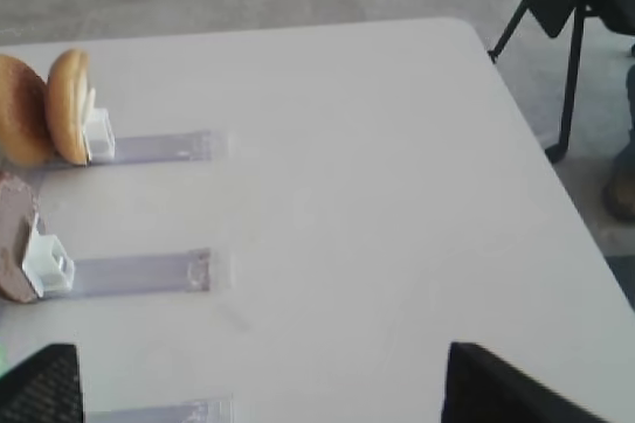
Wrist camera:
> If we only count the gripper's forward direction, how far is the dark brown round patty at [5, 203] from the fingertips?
Around 25.1 cm.
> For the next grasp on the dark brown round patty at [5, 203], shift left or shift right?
Left.
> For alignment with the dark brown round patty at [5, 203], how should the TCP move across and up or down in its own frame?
16.3 cm left and 3.2 cm down.
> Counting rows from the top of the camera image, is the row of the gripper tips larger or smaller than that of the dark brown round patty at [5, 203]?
Larger.
